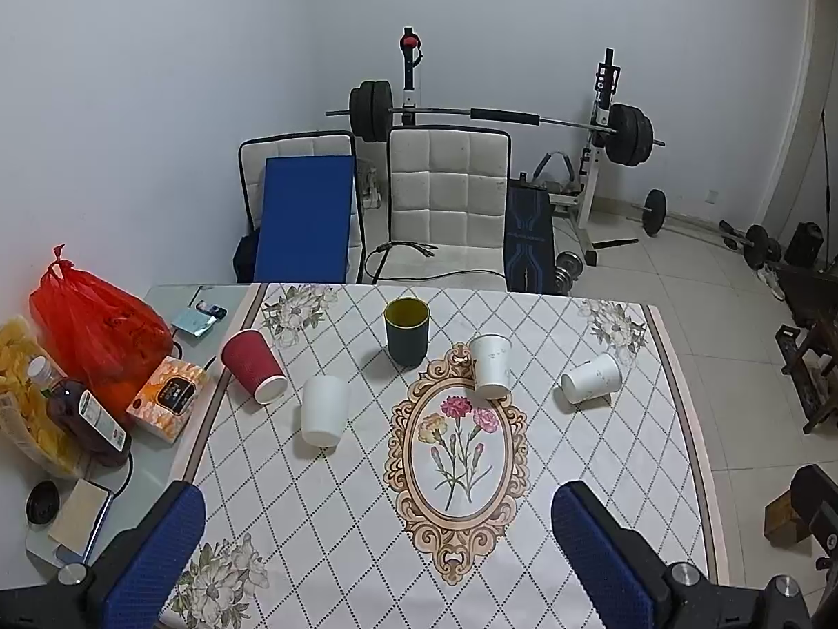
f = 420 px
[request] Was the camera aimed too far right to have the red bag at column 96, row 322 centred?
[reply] yes
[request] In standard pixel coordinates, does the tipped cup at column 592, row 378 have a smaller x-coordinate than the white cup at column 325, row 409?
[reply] no
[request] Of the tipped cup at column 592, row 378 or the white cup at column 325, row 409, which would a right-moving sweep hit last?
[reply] the tipped cup
